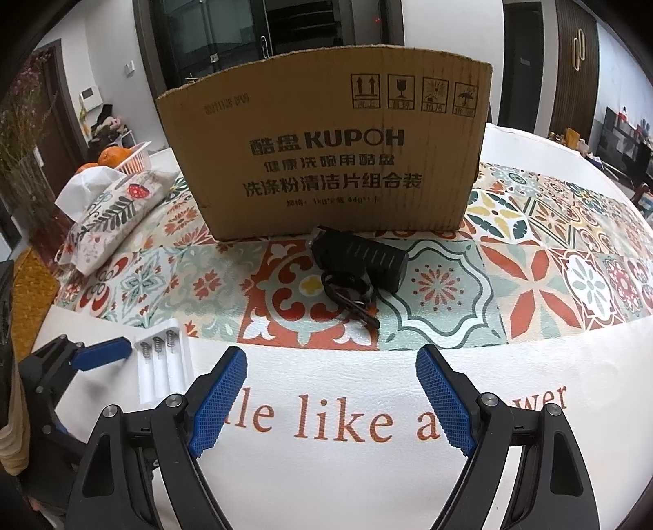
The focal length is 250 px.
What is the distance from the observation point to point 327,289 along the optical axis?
16.8cm

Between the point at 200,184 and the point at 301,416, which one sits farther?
the point at 200,184

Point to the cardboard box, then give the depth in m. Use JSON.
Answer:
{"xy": [326, 142], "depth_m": 0.146}

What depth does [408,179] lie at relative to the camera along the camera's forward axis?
0.164 meters

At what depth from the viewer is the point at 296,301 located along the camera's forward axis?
0.571 ft

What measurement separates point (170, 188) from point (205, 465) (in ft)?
1.253

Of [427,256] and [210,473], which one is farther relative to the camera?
[427,256]

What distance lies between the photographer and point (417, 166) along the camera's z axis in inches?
6.07

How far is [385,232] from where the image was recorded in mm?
208

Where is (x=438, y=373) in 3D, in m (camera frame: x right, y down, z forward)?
(0.043, 0.037, 0.089)

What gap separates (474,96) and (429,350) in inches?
6.03

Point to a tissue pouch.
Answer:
(109, 215)

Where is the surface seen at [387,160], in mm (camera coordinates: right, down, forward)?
(39, -82, 153)

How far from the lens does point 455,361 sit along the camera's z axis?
0.134m

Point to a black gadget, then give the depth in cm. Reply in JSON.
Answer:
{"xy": [361, 261], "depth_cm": 15.8}

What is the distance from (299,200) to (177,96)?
0.126 m

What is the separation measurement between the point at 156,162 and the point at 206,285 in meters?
0.579

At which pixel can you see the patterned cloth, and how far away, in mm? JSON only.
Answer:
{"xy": [530, 277], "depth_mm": 163}

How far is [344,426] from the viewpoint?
0.389 feet

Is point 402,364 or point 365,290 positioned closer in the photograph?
point 402,364

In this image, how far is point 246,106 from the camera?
124 millimetres
